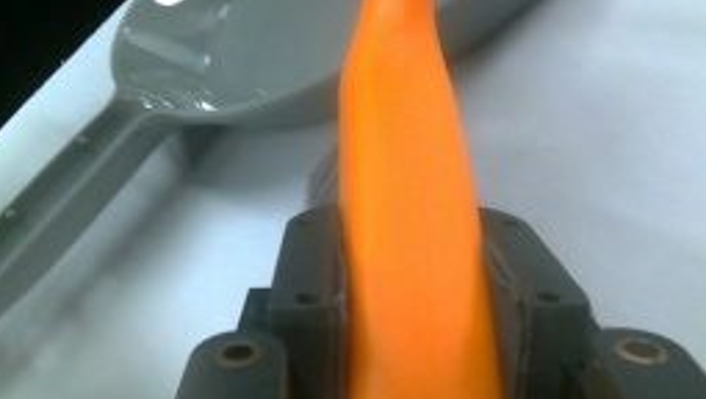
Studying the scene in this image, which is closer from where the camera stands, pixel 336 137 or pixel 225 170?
pixel 336 137

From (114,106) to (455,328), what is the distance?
6.32 inches

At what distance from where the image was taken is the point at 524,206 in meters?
0.147

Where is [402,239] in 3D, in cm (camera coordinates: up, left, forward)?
(-0.6, -0.7, 8.7)

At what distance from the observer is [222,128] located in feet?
0.756

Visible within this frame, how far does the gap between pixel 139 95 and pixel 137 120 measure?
0.056ft

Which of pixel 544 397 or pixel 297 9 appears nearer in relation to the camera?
pixel 544 397

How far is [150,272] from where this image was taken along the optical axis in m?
0.204

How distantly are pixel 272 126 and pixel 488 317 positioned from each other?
0.429 ft

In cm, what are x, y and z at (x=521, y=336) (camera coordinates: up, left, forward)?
(-1.7, -2.1, 7.4)

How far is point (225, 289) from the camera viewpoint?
18.2cm

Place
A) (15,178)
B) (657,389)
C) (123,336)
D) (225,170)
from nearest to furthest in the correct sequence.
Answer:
(657,389) < (123,336) < (225,170) < (15,178)

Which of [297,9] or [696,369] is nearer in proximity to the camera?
[696,369]

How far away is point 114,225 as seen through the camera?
0.230 m

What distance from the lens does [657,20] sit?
159mm

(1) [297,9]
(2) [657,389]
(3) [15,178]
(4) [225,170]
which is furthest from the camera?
(3) [15,178]

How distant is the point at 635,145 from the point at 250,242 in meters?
0.112

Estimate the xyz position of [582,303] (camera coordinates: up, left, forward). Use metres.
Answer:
(-0.013, -0.028, 0.073)

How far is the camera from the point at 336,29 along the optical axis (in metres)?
0.228

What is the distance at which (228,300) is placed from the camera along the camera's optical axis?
17.9cm

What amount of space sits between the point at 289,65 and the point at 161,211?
0.073 m

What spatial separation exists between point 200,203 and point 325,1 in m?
0.096

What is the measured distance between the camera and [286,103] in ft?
0.575
